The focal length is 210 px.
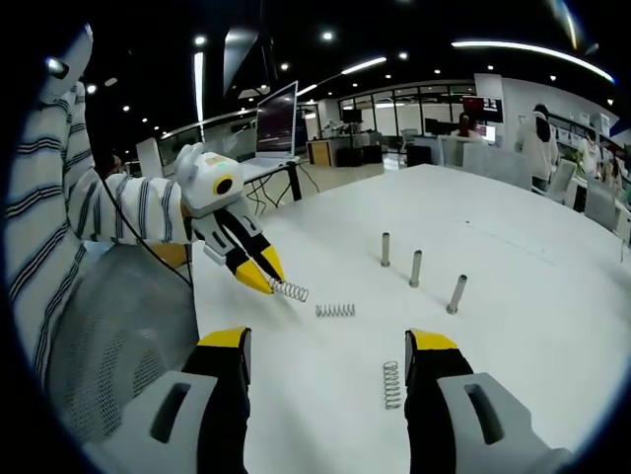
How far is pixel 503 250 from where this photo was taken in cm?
31.0

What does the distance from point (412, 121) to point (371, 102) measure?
135.5cm

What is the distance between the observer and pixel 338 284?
0.32 m

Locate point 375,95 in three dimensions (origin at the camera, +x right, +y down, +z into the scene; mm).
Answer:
(1484, -4223, 4868)

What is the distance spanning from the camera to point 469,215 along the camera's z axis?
453 millimetres

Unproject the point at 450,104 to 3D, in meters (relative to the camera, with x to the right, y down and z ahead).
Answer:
(3.267, -3.539, 3.810)

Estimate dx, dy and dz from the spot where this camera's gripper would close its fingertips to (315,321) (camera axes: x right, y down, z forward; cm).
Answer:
(-1.5, 4.4, 13.5)

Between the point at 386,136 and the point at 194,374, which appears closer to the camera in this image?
the point at 194,374

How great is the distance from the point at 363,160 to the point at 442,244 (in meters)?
4.82

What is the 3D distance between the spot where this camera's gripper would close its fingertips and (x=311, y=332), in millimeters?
133

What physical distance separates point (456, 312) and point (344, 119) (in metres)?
4.93

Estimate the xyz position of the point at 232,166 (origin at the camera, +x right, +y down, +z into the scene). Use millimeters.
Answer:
(-104, -84, 210)

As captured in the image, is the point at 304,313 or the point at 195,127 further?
the point at 195,127

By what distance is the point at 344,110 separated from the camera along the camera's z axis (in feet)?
13.59

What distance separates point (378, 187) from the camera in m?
0.73

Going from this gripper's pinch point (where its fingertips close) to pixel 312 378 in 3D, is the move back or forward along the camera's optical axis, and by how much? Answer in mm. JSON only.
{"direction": "forward", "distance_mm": 64}

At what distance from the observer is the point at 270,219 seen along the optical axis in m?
0.59

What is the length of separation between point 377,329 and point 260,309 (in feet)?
0.55

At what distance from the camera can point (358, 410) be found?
0.15 m

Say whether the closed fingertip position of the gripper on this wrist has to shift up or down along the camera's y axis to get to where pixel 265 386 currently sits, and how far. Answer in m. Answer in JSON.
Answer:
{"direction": "down", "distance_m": 0.098}

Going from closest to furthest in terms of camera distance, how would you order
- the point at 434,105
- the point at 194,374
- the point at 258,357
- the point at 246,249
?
the point at 194,374, the point at 258,357, the point at 246,249, the point at 434,105

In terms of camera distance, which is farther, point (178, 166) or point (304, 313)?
point (304, 313)

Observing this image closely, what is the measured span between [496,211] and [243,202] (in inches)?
25.45

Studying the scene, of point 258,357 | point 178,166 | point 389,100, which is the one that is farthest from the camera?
point 389,100

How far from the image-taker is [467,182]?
710 mm

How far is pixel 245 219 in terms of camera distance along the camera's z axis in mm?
263

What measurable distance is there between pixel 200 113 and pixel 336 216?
19.631 ft
